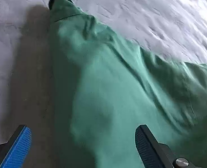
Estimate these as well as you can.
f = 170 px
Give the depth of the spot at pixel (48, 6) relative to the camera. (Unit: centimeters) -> Approximately 24.3 cm
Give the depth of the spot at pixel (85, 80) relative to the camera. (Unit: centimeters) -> Approximately 17.8 cm
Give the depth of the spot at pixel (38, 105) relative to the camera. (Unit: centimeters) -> Approximately 19.3 cm
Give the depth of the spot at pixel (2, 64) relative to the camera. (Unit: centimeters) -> Approximately 18.6 cm
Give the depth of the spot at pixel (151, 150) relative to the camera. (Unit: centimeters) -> Approximately 9.0 cm
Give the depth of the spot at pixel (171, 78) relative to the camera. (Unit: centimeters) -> Approximately 26.9 cm
